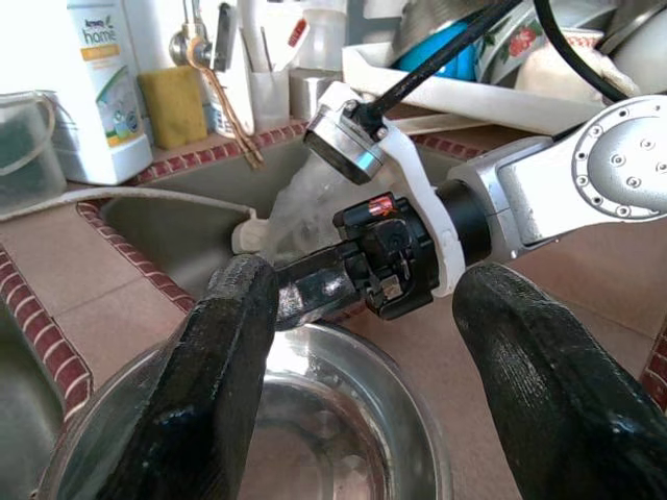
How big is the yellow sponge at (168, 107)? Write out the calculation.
Physical span ≈ 6.6 cm
Edge pixels: (148, 112), (200, 101)
Span in pixels = √((200 − 148)² + (112 − 101)²) = 53 px
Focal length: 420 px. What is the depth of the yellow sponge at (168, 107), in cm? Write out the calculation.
Distance from the camera = focal length × physical span ÷ span in pixels = 420 × 6.6 ÷ 53 = 52.3 cm
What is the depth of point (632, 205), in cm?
19.2
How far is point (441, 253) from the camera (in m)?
0.198
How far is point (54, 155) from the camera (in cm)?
39.0
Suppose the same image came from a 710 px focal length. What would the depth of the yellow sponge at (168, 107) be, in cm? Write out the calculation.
Distance from the camera = focal length × physical span ÷ span in pixels = 710 × 6.6 ÷ 53 = 88.4 cm
